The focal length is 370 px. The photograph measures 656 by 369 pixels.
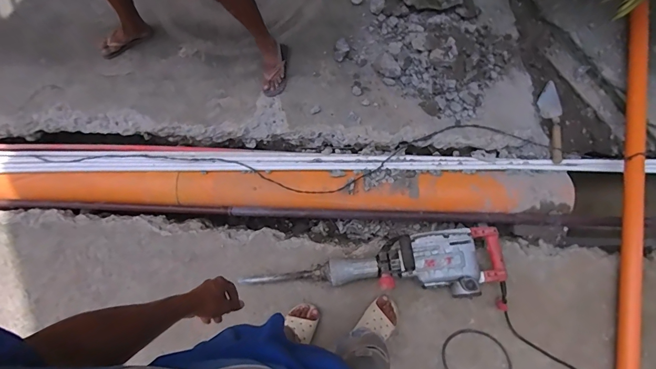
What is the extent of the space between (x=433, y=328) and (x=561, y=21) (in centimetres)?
132.5

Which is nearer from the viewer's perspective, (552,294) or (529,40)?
(552,294)

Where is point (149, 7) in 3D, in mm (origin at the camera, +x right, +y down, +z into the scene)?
(-719, -715, 1499)

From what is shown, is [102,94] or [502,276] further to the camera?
[102,94]

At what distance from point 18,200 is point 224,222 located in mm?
837

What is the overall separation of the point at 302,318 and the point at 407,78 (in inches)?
38.20

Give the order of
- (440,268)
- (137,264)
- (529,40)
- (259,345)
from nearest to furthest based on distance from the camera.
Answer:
(259,345) < (440,268) < (137,264) < (529,40)

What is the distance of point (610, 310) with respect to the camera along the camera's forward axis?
123.4 cm

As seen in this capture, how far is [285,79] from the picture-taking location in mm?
1478

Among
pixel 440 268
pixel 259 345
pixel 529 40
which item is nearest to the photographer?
pixel 259 345

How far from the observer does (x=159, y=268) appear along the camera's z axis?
54.49 inches

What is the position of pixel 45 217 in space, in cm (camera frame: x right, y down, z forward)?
(-108.3, 12.8, 143.0)

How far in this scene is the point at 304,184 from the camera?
1429 mm

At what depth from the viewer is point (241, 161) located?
152.0 cm

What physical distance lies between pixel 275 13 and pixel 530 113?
3.672 ft

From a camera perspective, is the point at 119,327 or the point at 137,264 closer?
the point at 119,327

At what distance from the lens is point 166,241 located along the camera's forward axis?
1370mm

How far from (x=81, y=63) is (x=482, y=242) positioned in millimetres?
1801

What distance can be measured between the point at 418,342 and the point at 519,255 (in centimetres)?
46.3

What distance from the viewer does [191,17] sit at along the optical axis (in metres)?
1.526

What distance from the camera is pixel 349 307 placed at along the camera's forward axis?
50.47 inches

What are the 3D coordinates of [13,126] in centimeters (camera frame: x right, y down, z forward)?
(-132.0, -24.4, 156.2)

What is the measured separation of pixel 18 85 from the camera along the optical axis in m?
1.617
